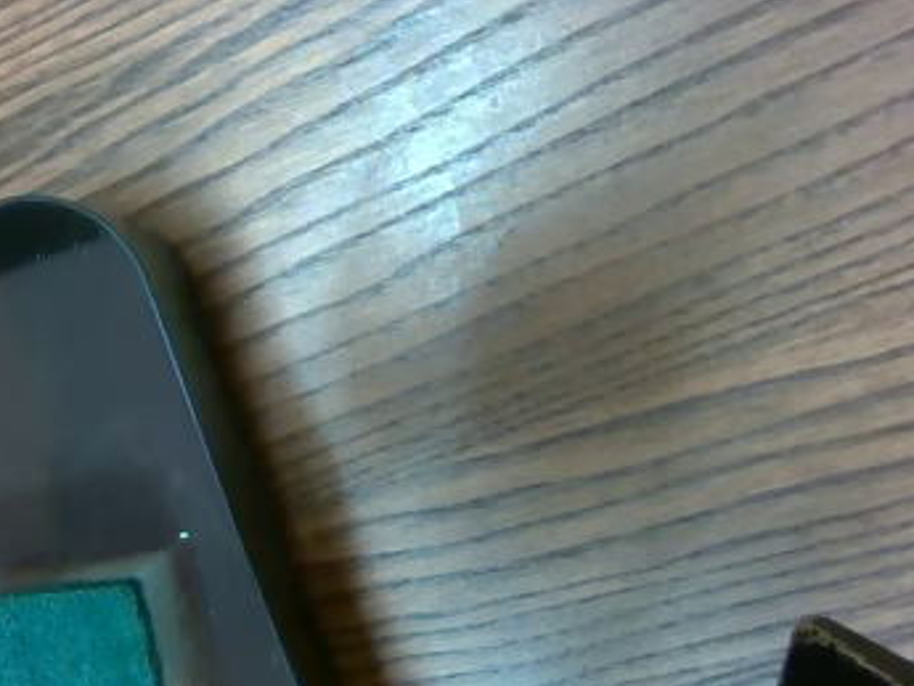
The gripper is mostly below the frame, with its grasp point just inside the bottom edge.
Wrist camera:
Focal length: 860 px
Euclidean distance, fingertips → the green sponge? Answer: Roughly 5.5 in.
